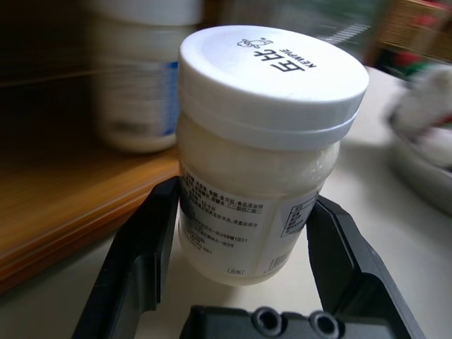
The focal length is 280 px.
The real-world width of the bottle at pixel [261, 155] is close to 4.6 cm.
